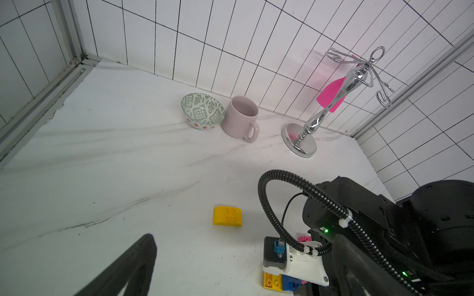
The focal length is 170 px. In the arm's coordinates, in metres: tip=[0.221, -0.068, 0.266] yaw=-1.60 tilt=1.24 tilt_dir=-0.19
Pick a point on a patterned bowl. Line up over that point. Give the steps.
Patterned bowl: at (203, 111)
Spot straight below the gripper: (178, 286)
Gap right in the picture ≈ -0.032 m, after correcting for the viewing angle (in raw pixels, the point is right of the landing spot)
Gap up in the picture ≈ 0.370 m
Picture right, in the arm's axes = (cos(yaw), sin(yaw)) = (cos(-1.60), sin(-1.60)) = (-0.029, -1.000)
Picture up, in the arm's axes = (-sin(yaw), cos(yaw)) = (1.000, -0.029)
Move = gap right · picture right + gap up · picture up = -0.032 · (-0.029, -1.000) + 0.370 · (1.000, -0.029) = (0.371, 0.021) m
New position = tip + move = (0.221, -0.068) + (0.371, 0.021) = (0.592, -0.047) m
Length of the move = √(0.371² + 0.021²) = 0.372 m
Lined up before moving (within 0.02 m)? 0.372 ≥ 0.02, so no
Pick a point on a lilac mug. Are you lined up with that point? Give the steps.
Lilac mug: at (237, 122)
Spot straight below the gripper: (178, 286)
Gap right in the picture ≈ 0.064 m
Gap up in the picture ≈ 0.339 m
Picture right, in the arm's axes = (cos(yaw), sin(yaw)) = (cos(-1.60), sin(-1.60)) = (-0.029, -1.000)
Picture up, in the arm's axes = (-sin(yaw), cos(yaw)) = (1.000, -0.029)
Move = gap right · picture right + gap up · picture up = 0.064 · (-0.029, -1.000) + 0.339 · (1.000, -0.029) = (0.337, -0.074) m
New position = tip + move = (0.221, -0.068) + (0.337, -0.074) = (0.558, -0.142) m
Length of the move = √(0.337² + (-0.074)²) = 0.345 m
Lined up (within 0.02 m)? 0.345 ≥ 0.02, so no
